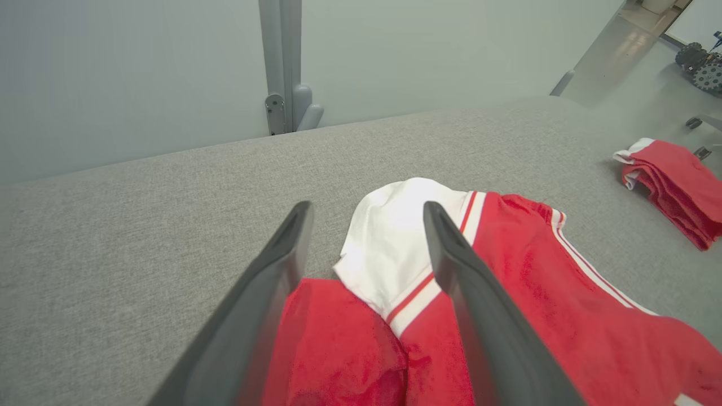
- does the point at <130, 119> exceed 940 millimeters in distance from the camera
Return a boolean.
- false
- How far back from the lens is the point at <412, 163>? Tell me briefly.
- 258 millimeters from the camera.
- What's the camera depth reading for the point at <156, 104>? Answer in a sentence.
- Its depth is about 426 millimeters.
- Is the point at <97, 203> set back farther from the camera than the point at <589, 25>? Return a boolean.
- false
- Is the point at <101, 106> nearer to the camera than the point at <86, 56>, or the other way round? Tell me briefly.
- the point at <86, 56>
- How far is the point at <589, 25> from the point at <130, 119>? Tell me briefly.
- About 1105 millimeters apart.
